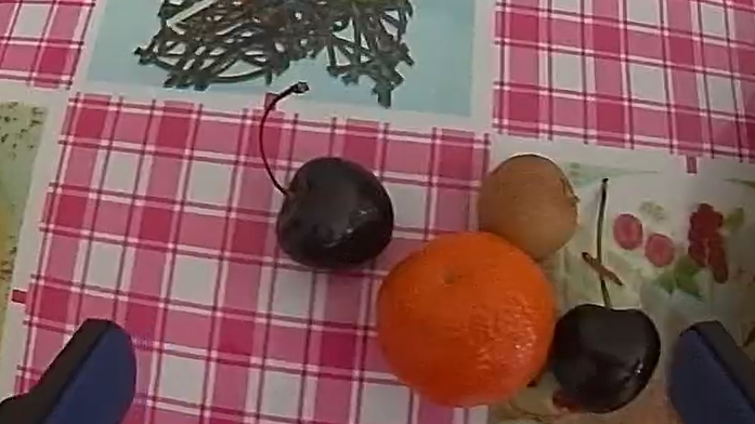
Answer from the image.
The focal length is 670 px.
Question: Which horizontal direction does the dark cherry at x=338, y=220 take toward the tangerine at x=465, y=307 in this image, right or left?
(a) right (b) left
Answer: (a) right

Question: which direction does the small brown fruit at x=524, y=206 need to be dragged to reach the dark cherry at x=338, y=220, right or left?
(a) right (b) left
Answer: (b) left

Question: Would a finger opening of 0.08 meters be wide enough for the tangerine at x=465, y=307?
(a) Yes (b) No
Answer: (a) Yes

